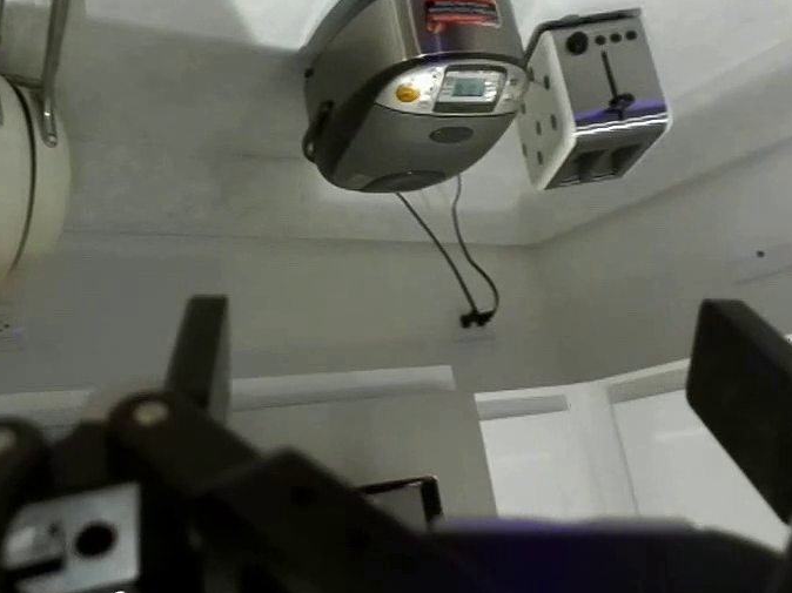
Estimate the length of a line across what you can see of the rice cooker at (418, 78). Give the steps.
Physical span ≈ 29.4 cm
Edges: (306, 78), (527, 78)
Apparent span = 527 - 306 = 221 px
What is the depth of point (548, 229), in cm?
186.9
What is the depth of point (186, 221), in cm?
144.3
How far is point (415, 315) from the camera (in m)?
1.661
